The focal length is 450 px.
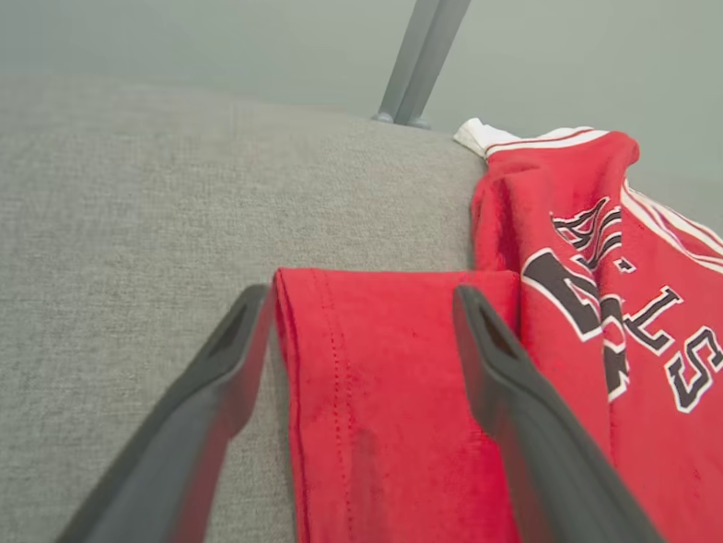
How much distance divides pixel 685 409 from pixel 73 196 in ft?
0.950

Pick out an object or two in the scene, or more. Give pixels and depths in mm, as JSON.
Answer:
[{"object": "metal post", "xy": [426, 40], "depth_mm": 607}, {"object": "garment", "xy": [679, 401], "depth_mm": 205}]

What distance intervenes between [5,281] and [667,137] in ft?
3.337

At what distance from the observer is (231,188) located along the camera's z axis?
22.2cm

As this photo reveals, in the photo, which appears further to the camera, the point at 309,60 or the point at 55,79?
the point at 309,60

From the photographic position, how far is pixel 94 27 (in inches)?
19.01

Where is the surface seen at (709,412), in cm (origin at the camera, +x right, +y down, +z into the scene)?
(16.3, 6.6, 20.9)

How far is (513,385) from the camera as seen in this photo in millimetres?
78

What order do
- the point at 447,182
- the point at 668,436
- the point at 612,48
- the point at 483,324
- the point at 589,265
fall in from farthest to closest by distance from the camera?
1. the point at 612,48
2. the point at 447,182
3. the point at 589,265
4. the point at 668,436
5. the point at 483,324

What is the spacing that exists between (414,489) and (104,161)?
198 millimetres

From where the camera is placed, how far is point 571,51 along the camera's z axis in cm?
67.0

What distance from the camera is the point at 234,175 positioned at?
23.2 cm

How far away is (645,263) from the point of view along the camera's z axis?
0.915 ft

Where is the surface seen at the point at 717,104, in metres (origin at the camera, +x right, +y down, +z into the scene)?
(0.651, -0.305, 0.813)

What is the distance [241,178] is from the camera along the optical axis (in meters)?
0.232

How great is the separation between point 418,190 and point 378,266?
0.083m

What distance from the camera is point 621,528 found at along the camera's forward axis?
0.187 ft

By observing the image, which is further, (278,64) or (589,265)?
(278,64)
